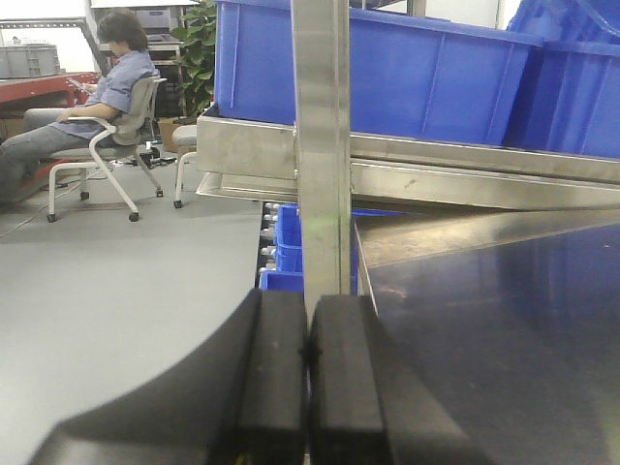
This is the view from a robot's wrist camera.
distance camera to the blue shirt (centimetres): 249
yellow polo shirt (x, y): No yellow polo shirt visible
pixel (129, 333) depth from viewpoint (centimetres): 158
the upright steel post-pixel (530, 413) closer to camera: pixel (530, 413)
